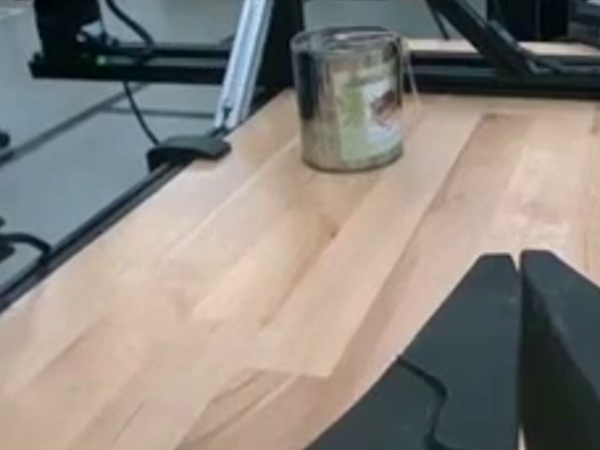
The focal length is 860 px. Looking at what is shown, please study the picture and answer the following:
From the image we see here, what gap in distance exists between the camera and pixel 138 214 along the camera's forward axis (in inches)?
23.43

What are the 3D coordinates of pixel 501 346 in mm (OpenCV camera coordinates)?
(18, 11, 76)

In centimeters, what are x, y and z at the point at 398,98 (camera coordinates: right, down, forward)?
(7.4, -9.3, 61.9)

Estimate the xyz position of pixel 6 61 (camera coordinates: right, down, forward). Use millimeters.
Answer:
(-1361, -783, 4246)

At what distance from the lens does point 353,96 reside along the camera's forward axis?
0.597m

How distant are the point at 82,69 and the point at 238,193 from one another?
0.374 m

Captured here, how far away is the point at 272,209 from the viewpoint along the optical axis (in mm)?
581

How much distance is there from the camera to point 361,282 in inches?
18.99

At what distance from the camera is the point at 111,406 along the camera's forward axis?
1.352ft

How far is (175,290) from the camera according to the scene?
498 mm

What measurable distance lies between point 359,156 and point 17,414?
294mm

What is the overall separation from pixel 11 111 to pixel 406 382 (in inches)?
147.41

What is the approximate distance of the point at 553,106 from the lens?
706 mm

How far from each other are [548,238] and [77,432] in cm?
27.8

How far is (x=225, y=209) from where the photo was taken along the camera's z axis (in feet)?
1.932

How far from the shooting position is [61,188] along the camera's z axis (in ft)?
9.619
